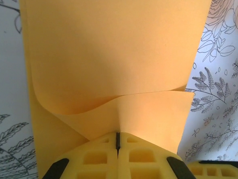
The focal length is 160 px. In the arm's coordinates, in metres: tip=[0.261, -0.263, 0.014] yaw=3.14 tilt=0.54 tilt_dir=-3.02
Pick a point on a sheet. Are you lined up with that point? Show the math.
Sheet: at (113, 46)
Spot straight below the gripper: (116, 138)
Offset right in the picture ≈ 0.001 m
Offset up in the picture ≈ 0.055 m
Picture right, in the arm's axes = (cos(yaw), sin(yaw)) = (cos(3.14), sin(3.14)) = (-1.000, 0.002)
Picture up, in the arm's axes = (-sin(yaw), cos(yaw)) = (-0.002, -1.000)
Move = offset right × picture right + offset up × picture up = 0.001 × (-1.000, 0.002) + 0.055 × (-0.002, -1.000) = (-0.001, -0.055) m
New position = tip + move = (0.261, -0.263) + (-0.001, -0.055) = (0.260, -0.318) m
Length of the move = √((-0.001)² + (-0.055)²) = 0.055 m
Lined up (within 0.02 m)? 0.055 ≥ 0.02, so no
